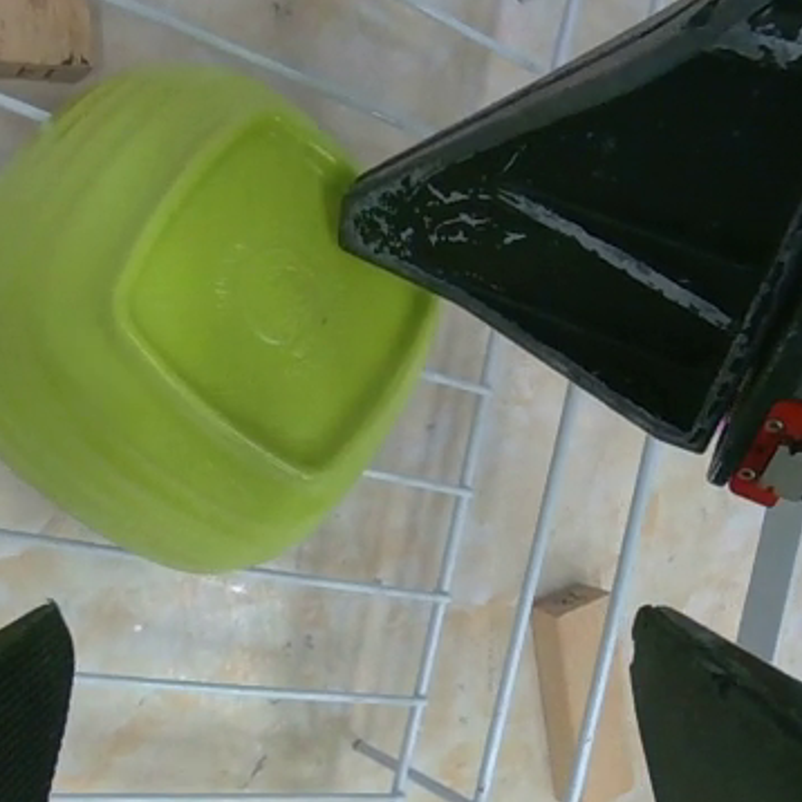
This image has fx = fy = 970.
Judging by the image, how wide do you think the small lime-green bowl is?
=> approx. 89mm
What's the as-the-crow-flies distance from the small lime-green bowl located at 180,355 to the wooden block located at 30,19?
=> approx. 94mm
